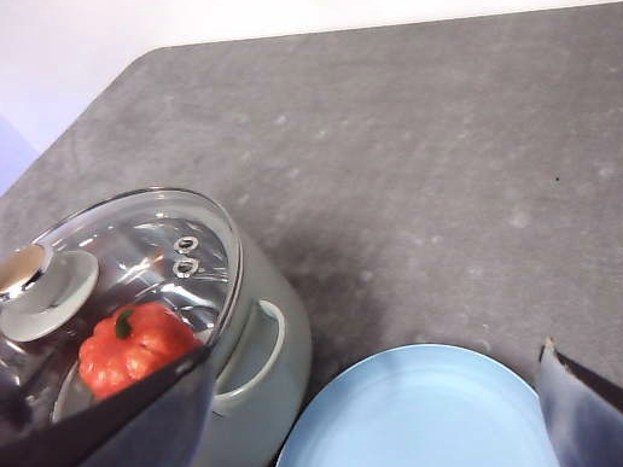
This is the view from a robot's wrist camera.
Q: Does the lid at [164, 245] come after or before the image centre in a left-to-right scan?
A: before
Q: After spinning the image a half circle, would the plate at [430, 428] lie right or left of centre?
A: left
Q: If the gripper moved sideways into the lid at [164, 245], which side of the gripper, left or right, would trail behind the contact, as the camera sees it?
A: right
